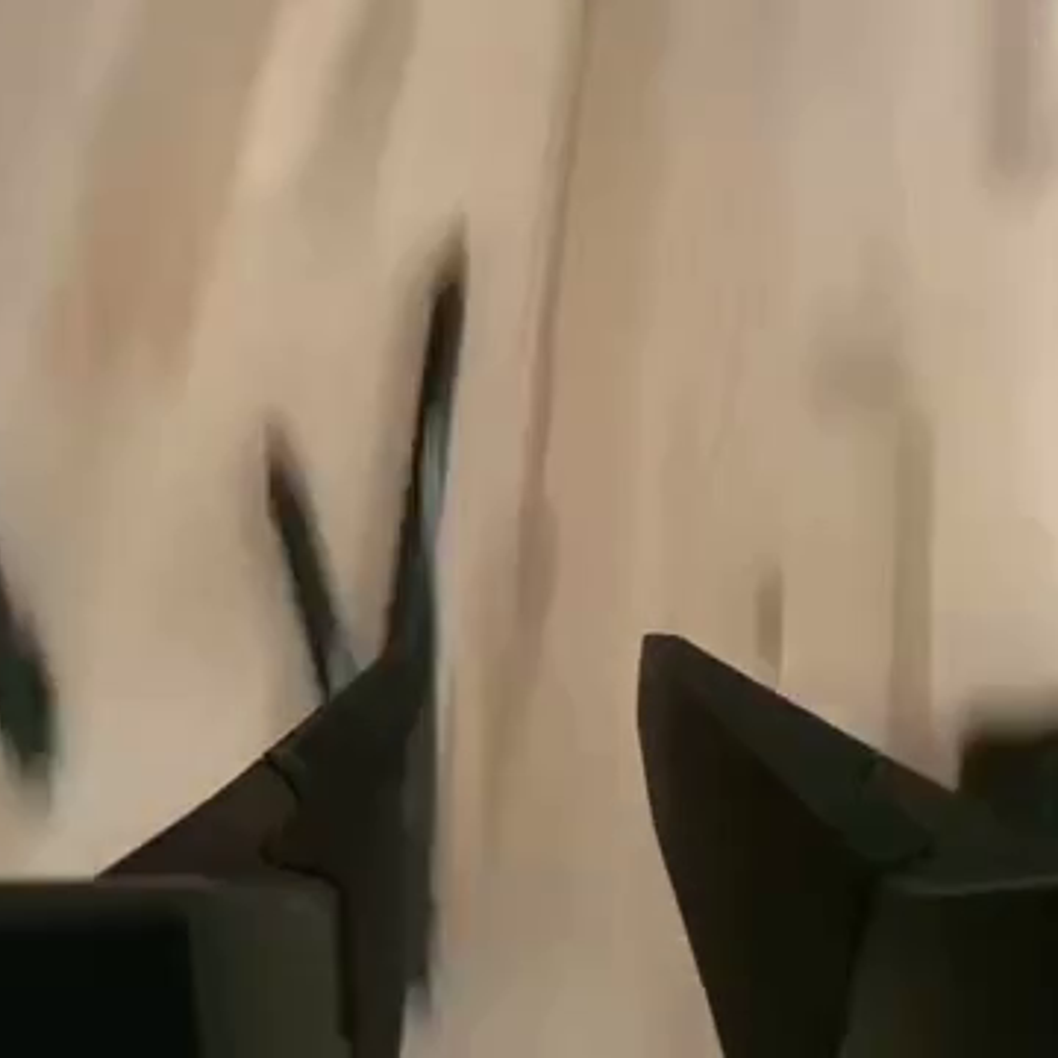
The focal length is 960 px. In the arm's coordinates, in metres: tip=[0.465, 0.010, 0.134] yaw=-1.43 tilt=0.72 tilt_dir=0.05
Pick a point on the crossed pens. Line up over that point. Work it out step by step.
Crossed pens: pixel (421, 471)
Going straight down, the gripper lands at: (465, 801)
Offset right in the picture ≈ -0.013 m
Offset up in the picture ≈ 0.090 m
Picture right, in the arm's axes = (cos(yaw), sin(yaw)) = (cos(-1.43), sin(-1.43)) = (0.140, -0.990)
Picture up, in the arm's axes = (-sin(yaw), cos(yaw)) = (0.990, 0.140)
Move = offset right × picture right + offset up × picture up = -0.013 × (0.140, -0.990) + 0.090 × (0.990, 0.140) = (0.087, 0.025) m
Goal = tip + move = (0.465, 0.010) + (0.087, 0.025) = (0.552, 0.035) m
Length of the move = √(0.087² + 0.025²) = 0.091 m
Lined up already (within 0.02 m)? 0.091 ≥ 0.02, so no
